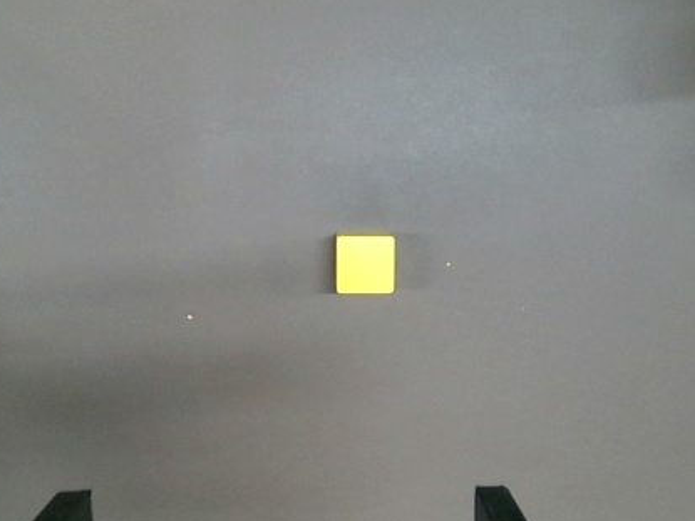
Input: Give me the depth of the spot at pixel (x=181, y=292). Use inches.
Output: Its depth is about 23.8 in.
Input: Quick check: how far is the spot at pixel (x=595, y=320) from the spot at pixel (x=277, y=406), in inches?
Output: Around 12.3 in, point to point.
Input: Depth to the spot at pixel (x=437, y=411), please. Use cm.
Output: Close to 62.3 cm.
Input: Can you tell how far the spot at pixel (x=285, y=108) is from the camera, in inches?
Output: It's 22.9 in away.
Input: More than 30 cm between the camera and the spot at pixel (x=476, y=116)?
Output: Yep.
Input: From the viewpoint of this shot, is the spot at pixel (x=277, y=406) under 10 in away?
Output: Nope.
